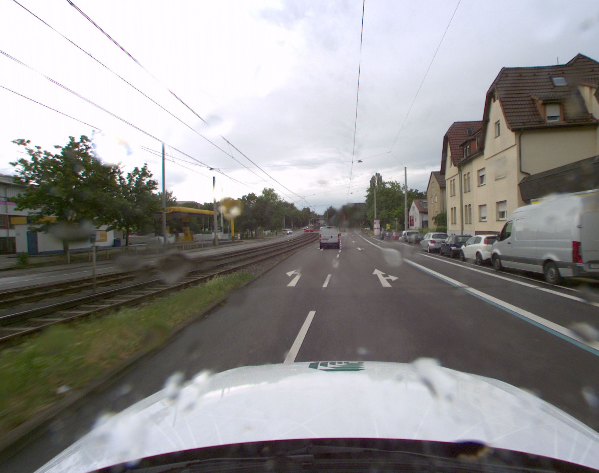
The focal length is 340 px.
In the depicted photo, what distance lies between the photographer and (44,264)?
24.4 meters

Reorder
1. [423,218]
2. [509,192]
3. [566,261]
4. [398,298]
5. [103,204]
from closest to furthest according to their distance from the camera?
[398,298], [566,261], [509,192], [103,204], [423,218]

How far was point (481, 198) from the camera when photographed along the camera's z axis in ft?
94.2

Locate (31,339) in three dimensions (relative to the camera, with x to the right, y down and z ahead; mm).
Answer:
(-3425, 1320, 4728)

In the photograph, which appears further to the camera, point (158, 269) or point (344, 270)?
point (158, 269)

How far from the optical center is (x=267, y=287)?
986cm

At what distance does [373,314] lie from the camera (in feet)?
20.5

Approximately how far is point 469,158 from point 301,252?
18.0m

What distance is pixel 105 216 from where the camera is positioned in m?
30.3

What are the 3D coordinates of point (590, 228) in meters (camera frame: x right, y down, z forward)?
(7.81, -0.20, 8.24)

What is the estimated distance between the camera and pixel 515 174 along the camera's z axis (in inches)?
857

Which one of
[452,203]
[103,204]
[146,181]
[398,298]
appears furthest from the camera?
[452,203]

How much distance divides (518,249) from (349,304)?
26.3 ft

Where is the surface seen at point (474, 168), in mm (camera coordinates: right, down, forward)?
(16692, -6410, 30192)

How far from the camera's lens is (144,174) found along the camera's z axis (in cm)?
3380

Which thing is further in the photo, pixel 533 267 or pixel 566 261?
pixel 533 267

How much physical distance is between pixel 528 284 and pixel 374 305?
565cm

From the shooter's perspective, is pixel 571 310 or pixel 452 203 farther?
pixel 452 203

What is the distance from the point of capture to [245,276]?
11499mm

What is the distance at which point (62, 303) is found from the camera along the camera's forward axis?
8326 millimetres

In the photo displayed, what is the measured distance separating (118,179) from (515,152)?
34.0 metres

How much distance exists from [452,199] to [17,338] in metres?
39.2

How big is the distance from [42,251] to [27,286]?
70.3 ft
